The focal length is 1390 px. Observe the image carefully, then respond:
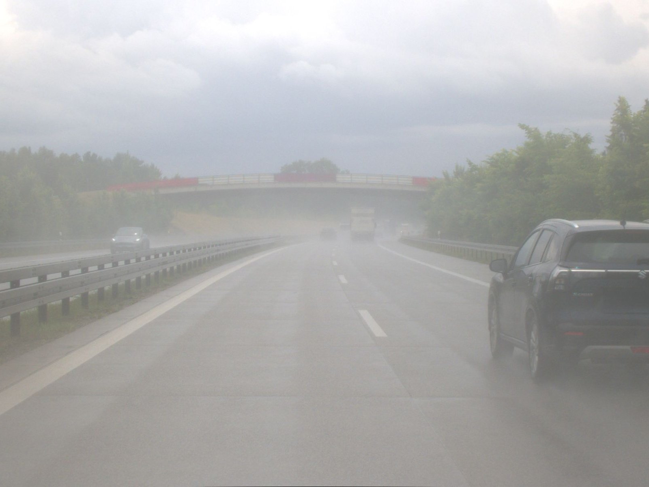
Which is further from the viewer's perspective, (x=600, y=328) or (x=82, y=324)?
(x=82, y=324)

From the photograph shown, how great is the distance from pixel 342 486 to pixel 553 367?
3.67 meters

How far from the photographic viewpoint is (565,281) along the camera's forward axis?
11092mm

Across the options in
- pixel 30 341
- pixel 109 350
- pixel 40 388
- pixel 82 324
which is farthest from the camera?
pixel 82 324

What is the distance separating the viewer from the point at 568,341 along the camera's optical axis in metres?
11.1

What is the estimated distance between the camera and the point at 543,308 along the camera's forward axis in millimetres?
11183

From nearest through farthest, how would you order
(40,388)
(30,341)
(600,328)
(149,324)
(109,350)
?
1. (600,328)
2. (40,388)
3. (109,350)
4. (30,341)
5. (149,324)

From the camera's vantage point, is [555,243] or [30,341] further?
[30,341]

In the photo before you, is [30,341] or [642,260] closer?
[642,260]

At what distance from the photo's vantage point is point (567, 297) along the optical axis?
1111 centimetres

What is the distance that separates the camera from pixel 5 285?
15.9 metres

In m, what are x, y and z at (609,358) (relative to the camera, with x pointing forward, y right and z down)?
(11.03, 2.26, 0.90)

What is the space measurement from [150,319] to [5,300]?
20.5 ft

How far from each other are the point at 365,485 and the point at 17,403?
4.57 metres

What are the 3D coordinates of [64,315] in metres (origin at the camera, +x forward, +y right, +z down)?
(23.54, -4.41, 1.21)

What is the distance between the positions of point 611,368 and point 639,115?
36965 mm

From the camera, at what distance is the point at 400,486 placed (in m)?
7.99

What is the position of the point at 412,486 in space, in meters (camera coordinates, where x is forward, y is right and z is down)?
(7.97, 0.51, 1.38)

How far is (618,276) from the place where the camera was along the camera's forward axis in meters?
11.1

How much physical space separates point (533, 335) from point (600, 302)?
59 cm

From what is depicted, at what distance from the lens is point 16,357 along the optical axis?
16.0 meters

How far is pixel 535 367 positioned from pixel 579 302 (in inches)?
24.2

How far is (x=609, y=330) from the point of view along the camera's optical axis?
1106 centimetres
